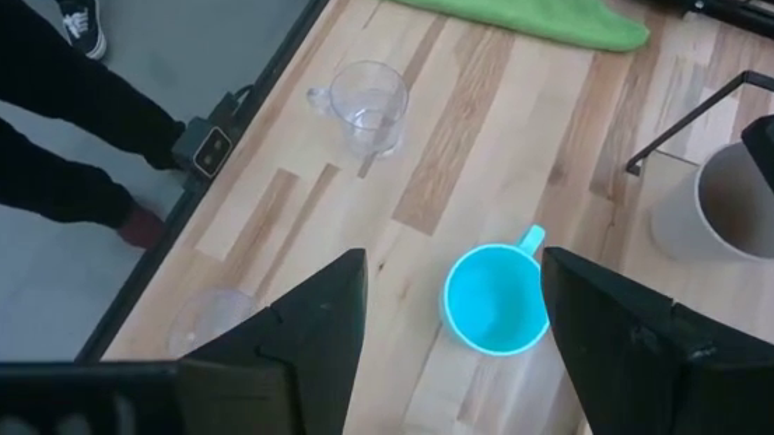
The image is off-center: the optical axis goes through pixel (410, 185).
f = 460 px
1. Please provide the x, y, z coordinates, in cm, of the handle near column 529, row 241 in a frame centered at the closed fingertips of the gripper and aligned with the camera (x right, y down, z forward).
(9.0, 2.9, 27.6)
